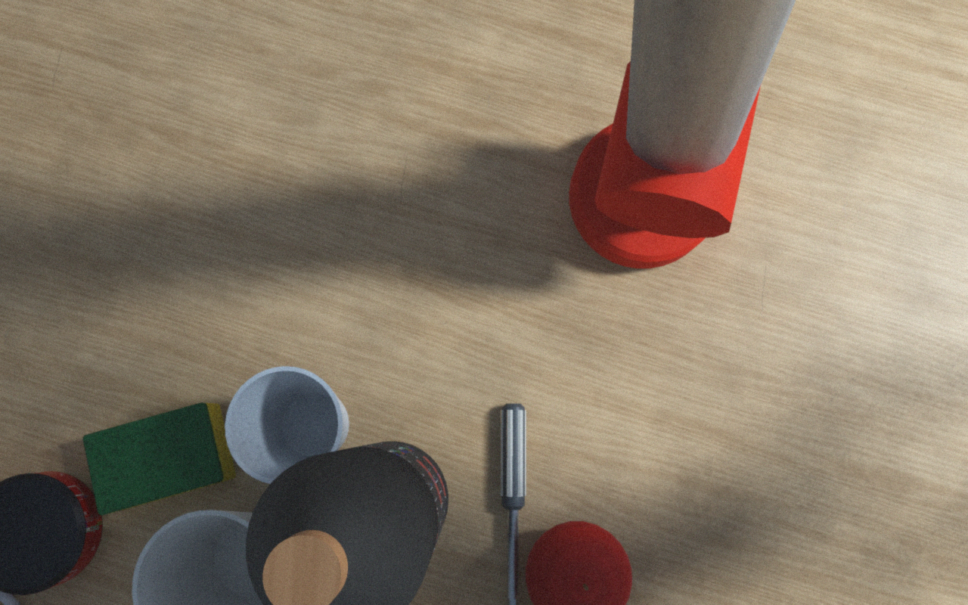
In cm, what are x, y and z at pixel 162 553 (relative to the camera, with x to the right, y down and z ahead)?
(-20.9, 16.3, 52.7)

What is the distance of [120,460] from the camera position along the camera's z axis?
58.5 centimetres

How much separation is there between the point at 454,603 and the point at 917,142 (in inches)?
20.47

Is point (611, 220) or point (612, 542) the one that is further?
point (611, 220)

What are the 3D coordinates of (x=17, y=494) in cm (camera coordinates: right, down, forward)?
(-33.5, 13.8, 58.3)

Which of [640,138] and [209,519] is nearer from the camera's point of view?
[640,138]

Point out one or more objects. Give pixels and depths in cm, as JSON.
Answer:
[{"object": "can", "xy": [45, 531], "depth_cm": 57.9}, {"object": "cup", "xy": [197, 562], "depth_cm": 58.0}]

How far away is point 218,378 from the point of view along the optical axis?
0.631 m

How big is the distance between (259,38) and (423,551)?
1.542ft

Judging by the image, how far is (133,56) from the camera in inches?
26.34

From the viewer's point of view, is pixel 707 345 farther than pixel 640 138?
Yes

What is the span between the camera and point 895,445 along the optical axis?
625 mm

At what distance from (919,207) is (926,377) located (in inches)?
5.38

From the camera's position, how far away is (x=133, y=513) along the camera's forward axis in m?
0.615

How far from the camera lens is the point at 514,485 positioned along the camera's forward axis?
0.602 metres

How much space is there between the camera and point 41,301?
639 millimetres

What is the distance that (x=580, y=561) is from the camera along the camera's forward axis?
0.547 m

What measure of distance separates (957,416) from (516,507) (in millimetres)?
350
